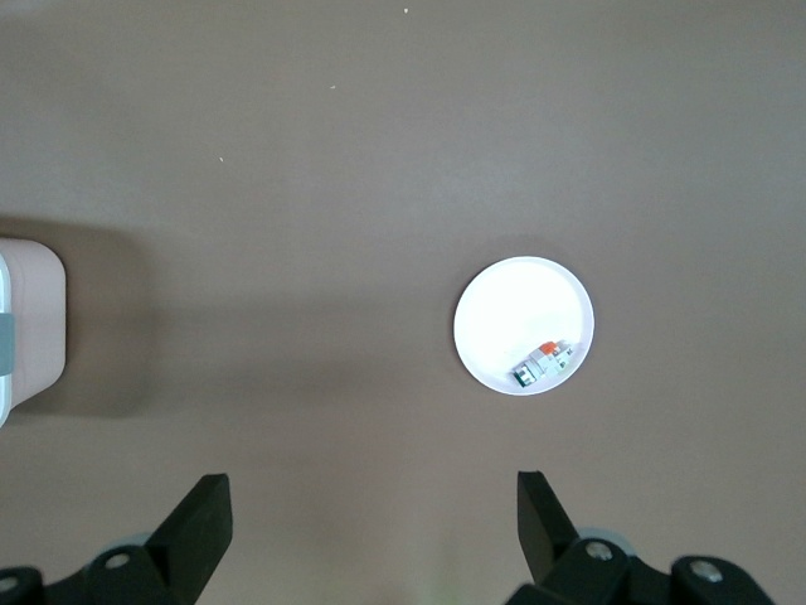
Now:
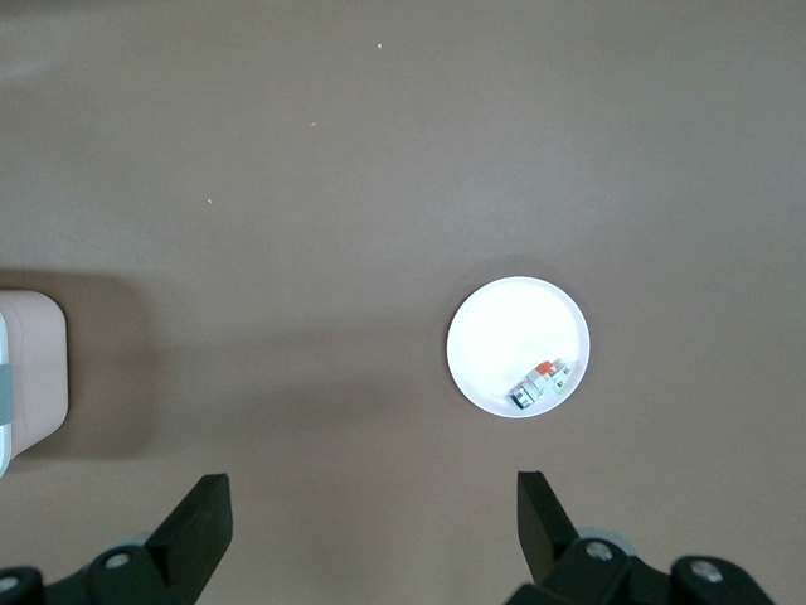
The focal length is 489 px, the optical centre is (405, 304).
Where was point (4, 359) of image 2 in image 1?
[5, 308]
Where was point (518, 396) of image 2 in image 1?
[520, 374]
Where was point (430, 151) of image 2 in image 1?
[449, 124]
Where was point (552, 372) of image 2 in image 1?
[555, 352]
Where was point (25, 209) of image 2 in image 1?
[25, 155]
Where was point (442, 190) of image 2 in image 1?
[459, 164]
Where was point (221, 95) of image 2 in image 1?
[238, 49]
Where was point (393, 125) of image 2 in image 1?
[414, 94]
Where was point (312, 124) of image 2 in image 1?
[332, 86]
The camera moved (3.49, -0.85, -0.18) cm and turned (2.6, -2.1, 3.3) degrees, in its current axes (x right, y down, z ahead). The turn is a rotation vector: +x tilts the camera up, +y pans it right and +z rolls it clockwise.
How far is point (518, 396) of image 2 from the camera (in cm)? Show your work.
Same point in image 1: (520, 374)
Lens distortion: small
With the camera's turn undone = (520, 374) rotated by (-2.6, 2.1, -3.3) degrees = (545, 390)
Disparity in x = 545 − 518 = 27 px
Pixels from centre = 545 − 405 = 140 px
Depth = (focal length × move right − pixels from centre × move ahead) ÷ disparity = (489 × 3.49 − 140 × (-0.18)) ÷ 27 = (1706.61 − (-25.2)) ÷ 27 = 1731.81 ÷ 27 = 64.1 cm
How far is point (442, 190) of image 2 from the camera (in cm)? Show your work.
Same point in image 1: (459, 164)
Lens distortion: small
With the camera's turn undone = (459, 164) rotated by (-2.6, 2.1, -3.3) degrees = (469, 184)
Disparity in x = 469 − 442 = 27 px
Pixels from centre = 469 − 405 = 64 px
Depth = (focal length × move right − pixels from centre × move ahead) ÷ disparity = (489 × 3.49 − 64 × (-0.18)) ÷ 27 = (1706.61 − (-11.52)) ÷ 27 = 1718.13 ÷ 27 = 63.6 cm
